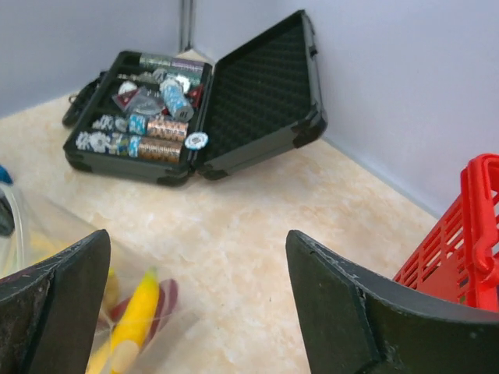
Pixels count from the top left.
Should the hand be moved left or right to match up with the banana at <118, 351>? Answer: Left.
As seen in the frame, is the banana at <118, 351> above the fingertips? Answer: No.
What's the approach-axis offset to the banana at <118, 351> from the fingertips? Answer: 1.0 cm.
